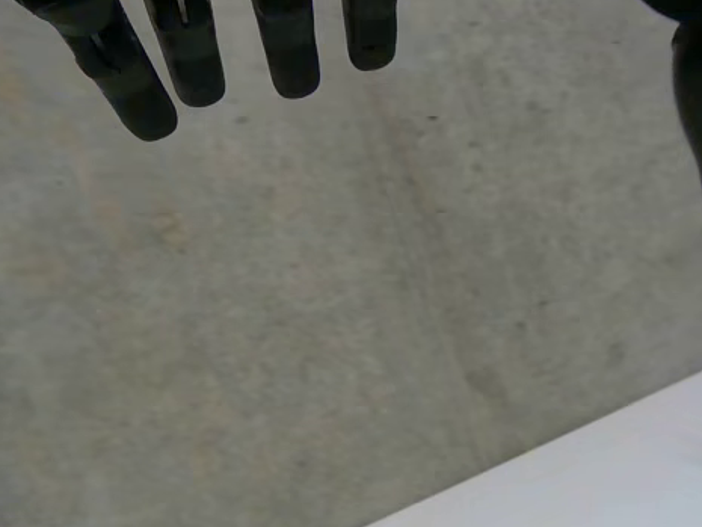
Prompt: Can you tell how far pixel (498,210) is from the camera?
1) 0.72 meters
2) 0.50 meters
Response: 1) 0.72 meters

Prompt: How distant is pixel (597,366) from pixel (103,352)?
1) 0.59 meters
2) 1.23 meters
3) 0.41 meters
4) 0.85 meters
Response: 1) 0.59 meters

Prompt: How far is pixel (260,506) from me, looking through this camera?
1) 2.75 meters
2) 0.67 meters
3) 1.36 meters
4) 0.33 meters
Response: 2) 0.67 meters

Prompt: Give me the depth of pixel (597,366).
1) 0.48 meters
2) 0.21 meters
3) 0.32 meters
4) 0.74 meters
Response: 4) 0.74 meters

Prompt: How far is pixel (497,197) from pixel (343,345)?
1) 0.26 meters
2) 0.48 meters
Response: 1) 0.26 meters

